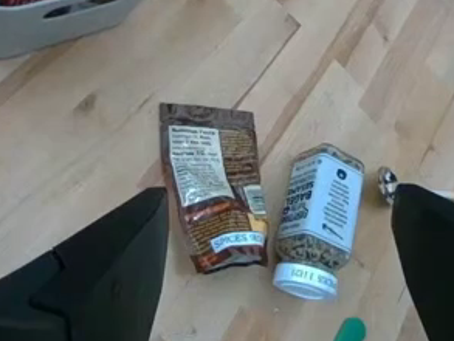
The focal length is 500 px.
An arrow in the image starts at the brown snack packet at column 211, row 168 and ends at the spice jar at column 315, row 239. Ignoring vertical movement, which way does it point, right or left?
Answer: right
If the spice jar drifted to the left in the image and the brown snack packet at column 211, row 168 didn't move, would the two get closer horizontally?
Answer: yes
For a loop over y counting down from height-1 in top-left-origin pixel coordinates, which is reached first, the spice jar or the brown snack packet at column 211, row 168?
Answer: the spice jar
